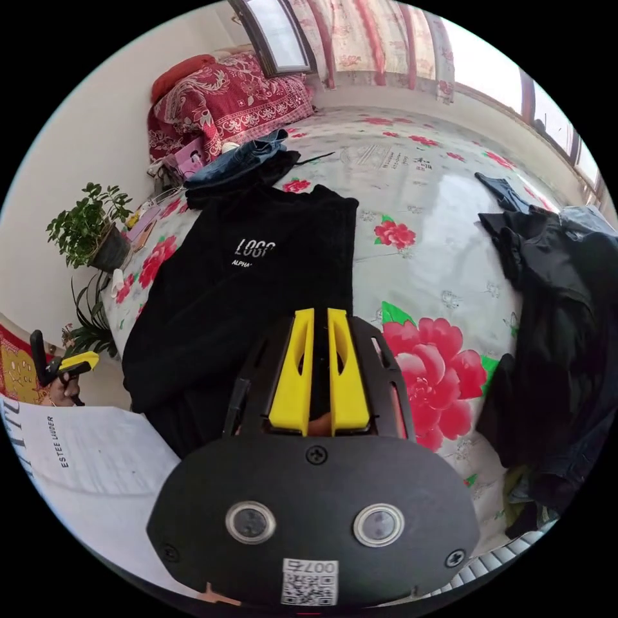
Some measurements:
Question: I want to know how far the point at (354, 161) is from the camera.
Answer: About 19.7in from the camera.

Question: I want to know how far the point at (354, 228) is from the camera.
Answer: About 13.4in from the camera.

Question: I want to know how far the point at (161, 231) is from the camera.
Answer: About 23.3in from the camera.

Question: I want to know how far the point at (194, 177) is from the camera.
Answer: About 19.1in from the camera.

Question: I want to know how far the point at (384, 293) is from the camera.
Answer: About 11.6in from the camera.

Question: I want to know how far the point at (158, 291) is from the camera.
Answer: About 14.9in from the camera.

